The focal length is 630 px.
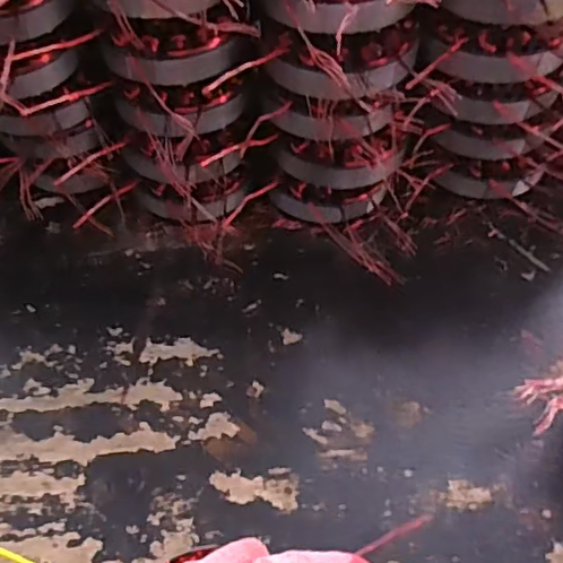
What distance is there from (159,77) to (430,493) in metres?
0.27

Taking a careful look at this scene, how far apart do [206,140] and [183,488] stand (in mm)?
207

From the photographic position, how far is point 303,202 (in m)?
0.42

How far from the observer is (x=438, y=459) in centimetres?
34.8

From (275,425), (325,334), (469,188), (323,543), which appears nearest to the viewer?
(323,543)

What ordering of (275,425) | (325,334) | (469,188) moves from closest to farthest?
(275,425), (325,334), (469,188)

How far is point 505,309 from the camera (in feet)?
1.34

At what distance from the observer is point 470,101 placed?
0.38 metres

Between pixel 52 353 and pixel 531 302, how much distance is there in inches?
11.71

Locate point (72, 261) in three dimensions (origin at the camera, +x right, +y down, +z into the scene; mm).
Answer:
(-139, -13, 410)

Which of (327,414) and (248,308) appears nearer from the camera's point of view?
(327,414)

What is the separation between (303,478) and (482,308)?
160 mm

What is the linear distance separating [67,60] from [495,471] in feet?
1.07

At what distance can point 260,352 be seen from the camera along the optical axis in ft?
1.24

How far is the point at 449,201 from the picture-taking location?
449 mm

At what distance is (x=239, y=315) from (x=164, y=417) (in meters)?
0.08

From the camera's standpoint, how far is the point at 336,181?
15.92 inches

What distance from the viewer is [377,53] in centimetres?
34.1

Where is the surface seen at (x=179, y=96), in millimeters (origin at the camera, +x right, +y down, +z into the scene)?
(-60, -106, 368)

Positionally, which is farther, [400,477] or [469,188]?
[469,188]

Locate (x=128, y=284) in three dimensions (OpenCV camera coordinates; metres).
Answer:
(-0.100, 0.002, 0.404)

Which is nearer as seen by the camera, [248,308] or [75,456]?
[75,456]

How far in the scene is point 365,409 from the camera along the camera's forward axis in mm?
362
